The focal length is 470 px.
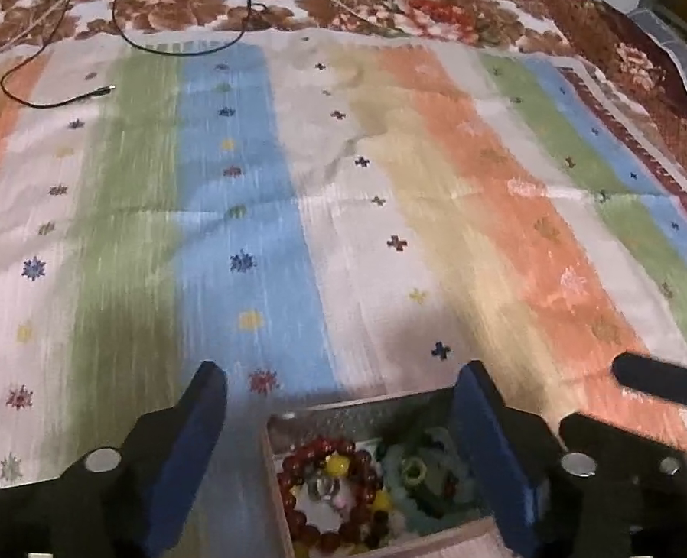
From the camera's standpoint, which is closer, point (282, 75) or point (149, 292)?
point (149, 292)

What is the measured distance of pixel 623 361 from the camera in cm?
18.4

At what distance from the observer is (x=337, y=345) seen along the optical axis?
0.36 meters

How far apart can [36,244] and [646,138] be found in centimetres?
98.7

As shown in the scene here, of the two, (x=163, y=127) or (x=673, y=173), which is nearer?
(x=163, y=127)

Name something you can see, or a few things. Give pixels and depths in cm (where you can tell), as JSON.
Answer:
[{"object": "bed", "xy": [42, 211], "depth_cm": 39.2}, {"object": "striped cloth", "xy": [409, 226], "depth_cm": 45.5}, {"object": "black cable", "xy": [100, 92]}]

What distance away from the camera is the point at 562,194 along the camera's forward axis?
546 mm

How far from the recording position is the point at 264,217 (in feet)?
1.42

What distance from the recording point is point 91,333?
0.32 metres

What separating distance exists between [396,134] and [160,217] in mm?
296

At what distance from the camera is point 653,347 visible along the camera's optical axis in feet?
1.34

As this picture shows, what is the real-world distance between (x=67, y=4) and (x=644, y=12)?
4.783 feet

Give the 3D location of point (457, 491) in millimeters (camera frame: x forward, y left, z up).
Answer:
(298, -79, -148)

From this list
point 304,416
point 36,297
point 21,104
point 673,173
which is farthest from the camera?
point 673,173

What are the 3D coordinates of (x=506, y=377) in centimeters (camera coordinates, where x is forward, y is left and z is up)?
(36.5, -13.3, -8.2)

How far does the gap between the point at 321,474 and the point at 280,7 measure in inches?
30.38

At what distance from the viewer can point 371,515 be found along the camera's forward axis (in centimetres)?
27.5

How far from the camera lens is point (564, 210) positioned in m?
0.53
